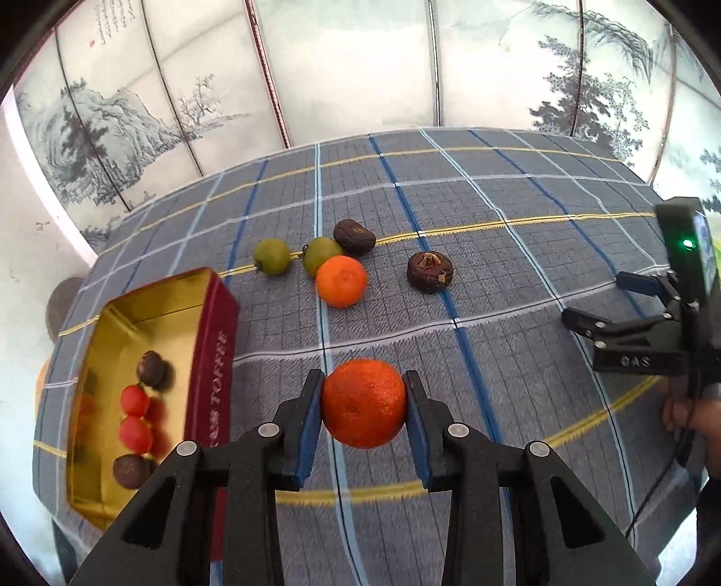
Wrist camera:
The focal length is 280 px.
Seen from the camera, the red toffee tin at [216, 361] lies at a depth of 0.185m.
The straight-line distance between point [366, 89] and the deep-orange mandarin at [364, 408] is 0.869m.
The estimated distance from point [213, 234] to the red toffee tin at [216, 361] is 0.226m.
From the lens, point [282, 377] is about 0.197m away.
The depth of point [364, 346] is 0.205m.
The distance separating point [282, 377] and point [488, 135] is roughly 0.555m.
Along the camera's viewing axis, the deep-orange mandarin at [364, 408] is 0.095m out.
